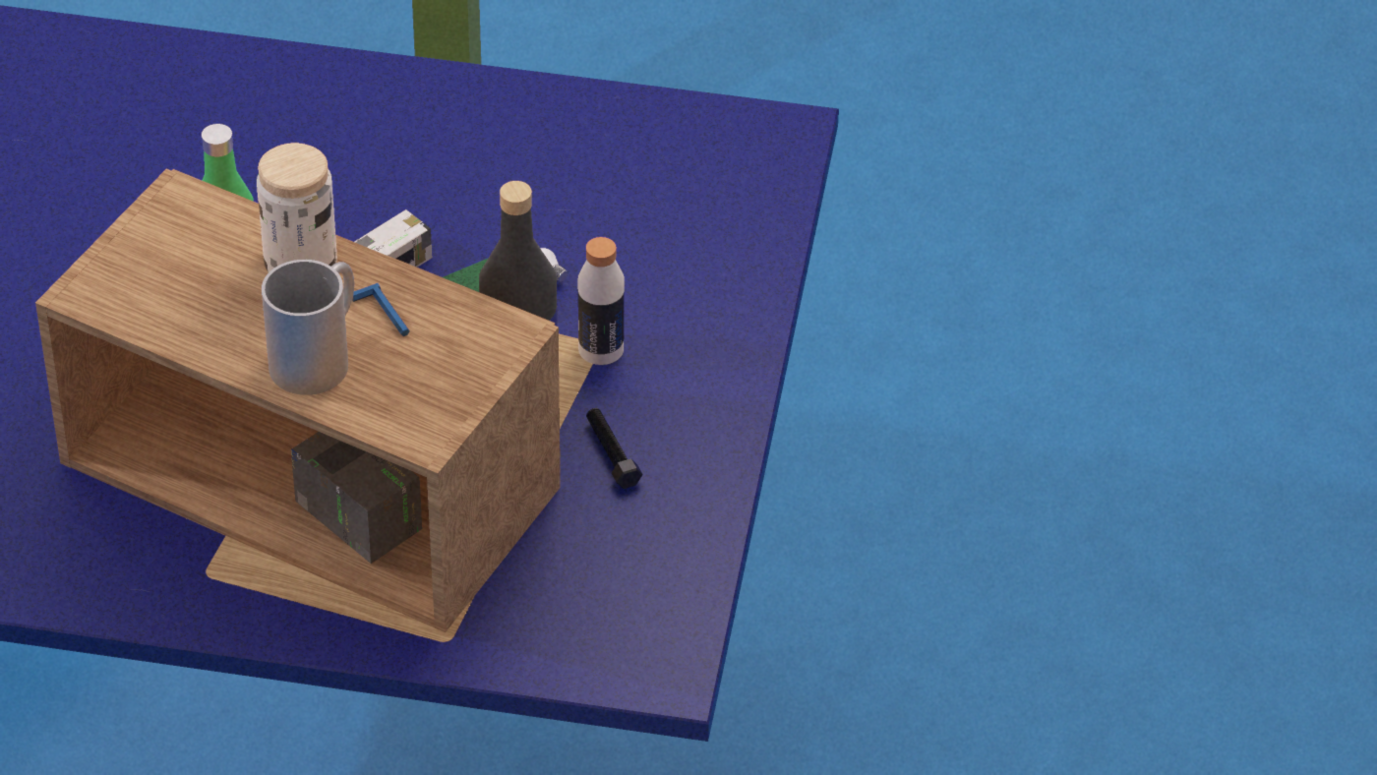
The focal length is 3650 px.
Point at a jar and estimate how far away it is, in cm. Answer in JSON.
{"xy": [296, 206], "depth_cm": 341.8}
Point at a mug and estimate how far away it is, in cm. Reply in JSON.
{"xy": [307, 325], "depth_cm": 333.0}
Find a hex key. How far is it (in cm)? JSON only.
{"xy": [384, 305], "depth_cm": 346.9}
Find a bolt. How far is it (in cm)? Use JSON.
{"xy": [623, 465], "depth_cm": 361.0}
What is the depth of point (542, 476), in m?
3.567
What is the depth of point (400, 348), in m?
3.439
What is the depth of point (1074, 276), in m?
5.184
